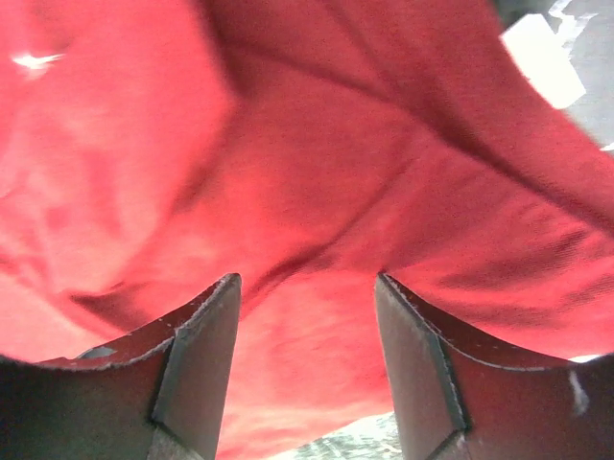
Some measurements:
Distance from the fingertips to the maroon cloth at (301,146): 5.3 cm.
